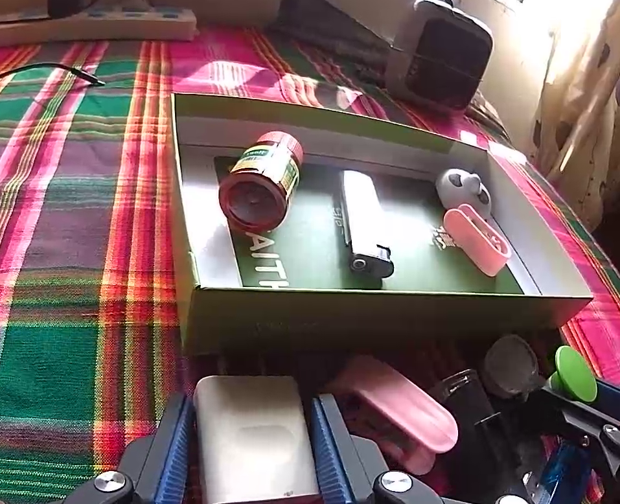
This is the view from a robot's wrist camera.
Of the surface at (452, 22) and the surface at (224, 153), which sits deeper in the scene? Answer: The surface at (452, 22)
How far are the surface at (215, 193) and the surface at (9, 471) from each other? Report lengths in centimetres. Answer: 15.8 centimeters
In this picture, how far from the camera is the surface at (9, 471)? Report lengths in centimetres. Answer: 8.1 centimeters
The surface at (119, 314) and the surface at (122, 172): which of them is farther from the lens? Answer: The surface at (122, 172)
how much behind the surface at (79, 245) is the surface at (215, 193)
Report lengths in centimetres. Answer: 4.9 centimeters
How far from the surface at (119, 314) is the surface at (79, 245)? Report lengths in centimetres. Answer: 4.2 centimeters
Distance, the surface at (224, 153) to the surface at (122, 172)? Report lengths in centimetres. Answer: 6.2 centimeters
